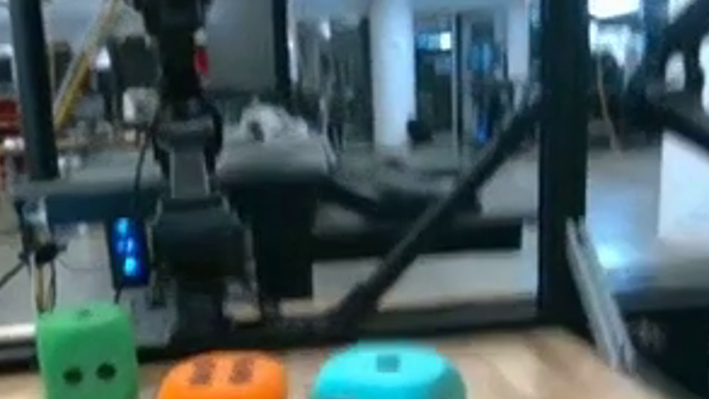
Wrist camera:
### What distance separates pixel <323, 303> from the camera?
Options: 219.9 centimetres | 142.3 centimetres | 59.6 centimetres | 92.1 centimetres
92.1 centimetres

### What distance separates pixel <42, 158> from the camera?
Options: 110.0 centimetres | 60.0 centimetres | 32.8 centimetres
110.0 centimetres

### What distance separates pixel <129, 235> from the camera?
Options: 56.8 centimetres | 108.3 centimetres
108.3 centimetres

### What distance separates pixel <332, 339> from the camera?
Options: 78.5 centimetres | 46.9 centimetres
78.5 centimetres

